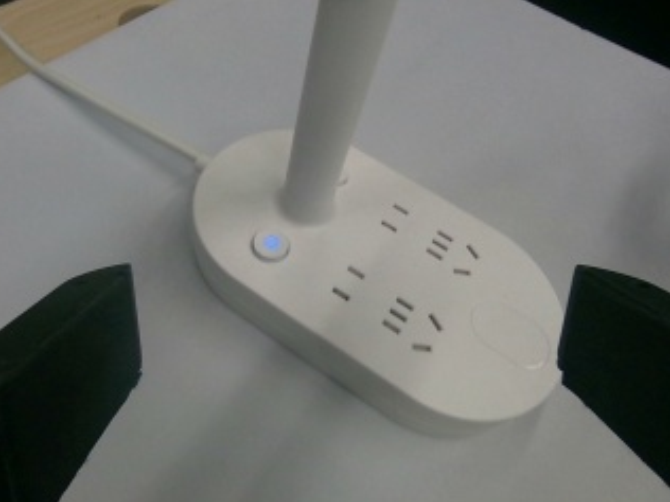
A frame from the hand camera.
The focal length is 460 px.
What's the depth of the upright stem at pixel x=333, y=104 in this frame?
~152 mm.
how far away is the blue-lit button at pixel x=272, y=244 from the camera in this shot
~194 mm.
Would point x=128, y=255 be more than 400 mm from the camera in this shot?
No.
